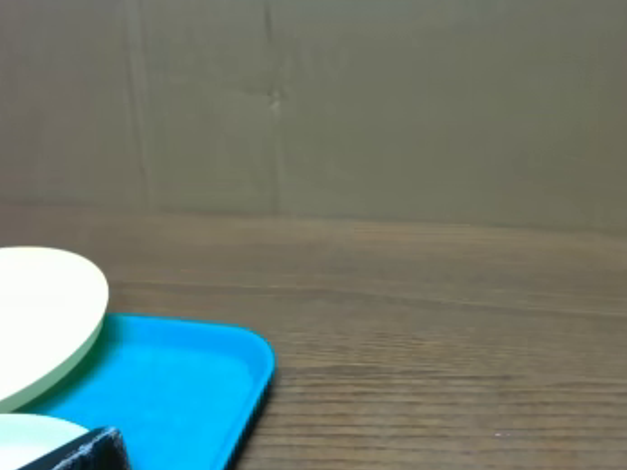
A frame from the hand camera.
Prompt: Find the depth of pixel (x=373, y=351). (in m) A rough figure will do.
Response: 0.41 meters

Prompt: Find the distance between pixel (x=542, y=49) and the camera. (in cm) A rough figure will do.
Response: 52 centimeters

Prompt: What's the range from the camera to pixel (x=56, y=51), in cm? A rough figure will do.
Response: 64 centimeters

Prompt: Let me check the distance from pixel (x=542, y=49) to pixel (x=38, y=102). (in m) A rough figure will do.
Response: 0.52 meters

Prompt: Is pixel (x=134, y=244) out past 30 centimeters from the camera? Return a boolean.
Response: true

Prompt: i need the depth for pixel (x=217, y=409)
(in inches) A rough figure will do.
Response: 14 inches

